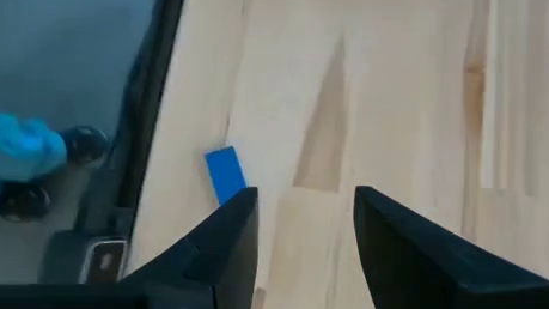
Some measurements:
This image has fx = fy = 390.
1. Which way is the small blue eraser at (225, 171), left or right of the gripper jaws?
left
2. How far forward along the approach axis does the small blue eraser at (225, 171) sit relative to the gripper's fingertips? I need it in millimeters.
142 mm
